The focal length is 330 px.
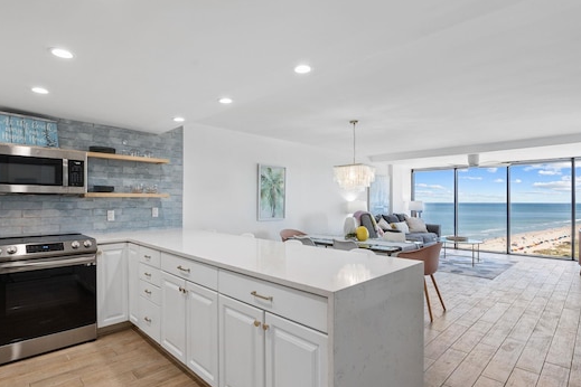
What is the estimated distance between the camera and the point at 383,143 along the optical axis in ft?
20.5

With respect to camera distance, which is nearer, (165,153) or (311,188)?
(165,153)

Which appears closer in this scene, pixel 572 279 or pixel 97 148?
pixel 97 148

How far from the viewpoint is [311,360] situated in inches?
55.0

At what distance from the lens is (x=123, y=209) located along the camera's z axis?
3.62m

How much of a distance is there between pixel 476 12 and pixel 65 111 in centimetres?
332

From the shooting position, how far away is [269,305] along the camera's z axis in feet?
5.21

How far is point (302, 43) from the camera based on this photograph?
1.92 metres

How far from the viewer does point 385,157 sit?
7784 millimetres

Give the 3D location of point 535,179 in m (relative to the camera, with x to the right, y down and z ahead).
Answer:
(5.85, -0.32, 8.22)

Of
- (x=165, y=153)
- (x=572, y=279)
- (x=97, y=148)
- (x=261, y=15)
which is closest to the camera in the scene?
(x=261, y=15)

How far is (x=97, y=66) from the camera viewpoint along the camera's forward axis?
7.08ft

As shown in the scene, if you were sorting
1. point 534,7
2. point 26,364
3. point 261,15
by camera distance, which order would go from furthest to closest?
1. point 26,364
2. point 534,7
3. point 261,15

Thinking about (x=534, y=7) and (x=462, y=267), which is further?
(x=462, y=267)

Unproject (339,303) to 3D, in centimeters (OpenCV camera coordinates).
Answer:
(20, 45, 134)

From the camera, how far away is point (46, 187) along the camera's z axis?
2.87 m

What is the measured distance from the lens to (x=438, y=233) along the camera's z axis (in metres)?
8.28

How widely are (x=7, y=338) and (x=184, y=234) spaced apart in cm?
160

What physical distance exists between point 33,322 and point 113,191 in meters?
1.46

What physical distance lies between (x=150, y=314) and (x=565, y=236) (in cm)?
911

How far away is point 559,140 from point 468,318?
3903mm

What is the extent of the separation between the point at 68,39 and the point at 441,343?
3.51 metres

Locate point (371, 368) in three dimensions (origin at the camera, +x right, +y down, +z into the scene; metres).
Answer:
(0.37, 0.80, 1.49)
